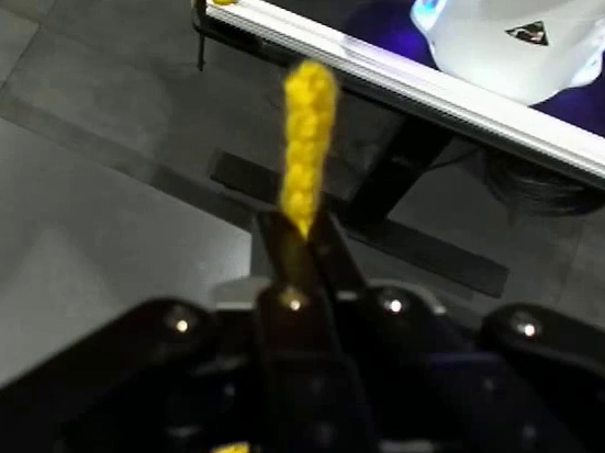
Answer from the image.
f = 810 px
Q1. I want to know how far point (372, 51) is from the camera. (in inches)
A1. 32.4 in.

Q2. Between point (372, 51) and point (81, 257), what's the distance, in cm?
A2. 36.2 cm.

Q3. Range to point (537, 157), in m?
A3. 0.845 m.

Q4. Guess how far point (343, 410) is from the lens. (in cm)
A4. 9.7 cm.

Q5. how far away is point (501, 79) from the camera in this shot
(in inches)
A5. 31.9 in.

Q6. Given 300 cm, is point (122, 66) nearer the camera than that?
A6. Yes.

